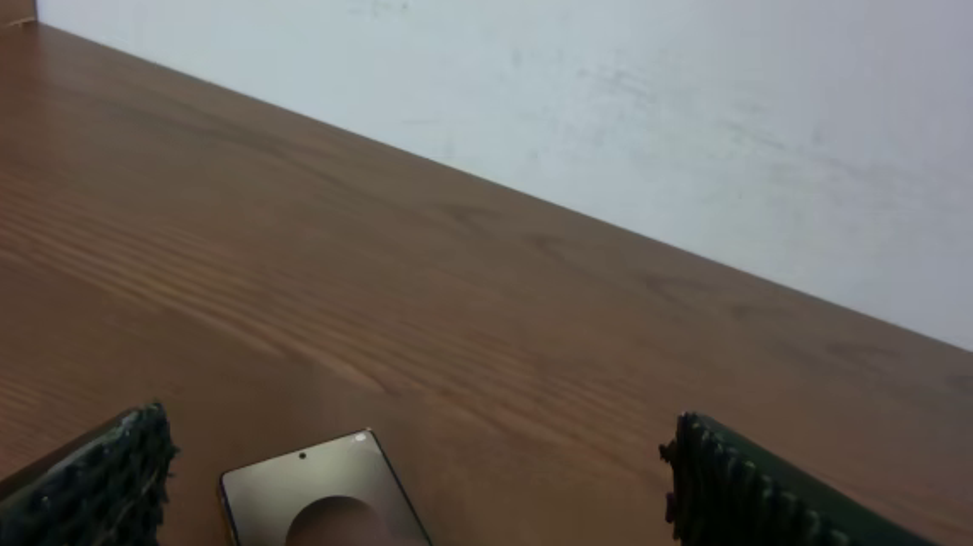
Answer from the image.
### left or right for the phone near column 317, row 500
Left

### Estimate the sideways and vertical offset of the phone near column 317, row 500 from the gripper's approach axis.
5.0 centimeters to the left, 13.4 centimeters down

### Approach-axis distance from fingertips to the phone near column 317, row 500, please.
9.7 centimeters

